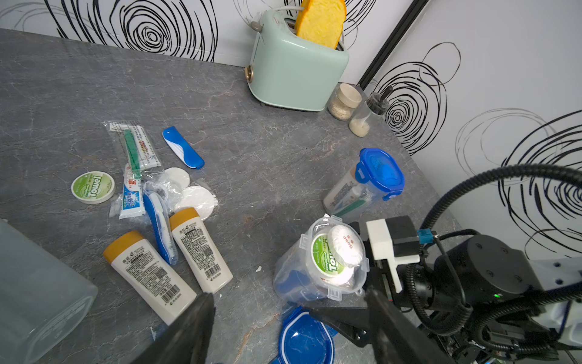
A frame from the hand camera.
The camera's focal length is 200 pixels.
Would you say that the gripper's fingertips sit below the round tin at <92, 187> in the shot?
Yes.
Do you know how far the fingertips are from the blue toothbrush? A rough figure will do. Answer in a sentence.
Distance is 0.26 m.
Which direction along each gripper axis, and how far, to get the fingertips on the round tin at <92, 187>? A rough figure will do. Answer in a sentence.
Shift 0.28 m left, 0.04 m down and 0.19 m forward.
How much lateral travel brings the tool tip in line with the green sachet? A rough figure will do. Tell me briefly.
Maybe 0.24 m left.
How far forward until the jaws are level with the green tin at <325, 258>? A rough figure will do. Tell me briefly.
0.10 m in the pointing direction.
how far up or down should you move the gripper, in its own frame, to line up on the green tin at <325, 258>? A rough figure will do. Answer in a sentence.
Shift 0.08 m down.
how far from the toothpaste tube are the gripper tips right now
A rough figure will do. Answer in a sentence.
That's about 0.29 m.
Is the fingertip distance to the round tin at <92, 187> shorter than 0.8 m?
Yes
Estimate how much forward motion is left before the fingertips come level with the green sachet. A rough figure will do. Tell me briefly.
The green sachet: 0.25 m.
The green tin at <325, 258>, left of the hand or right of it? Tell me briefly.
Should be right.
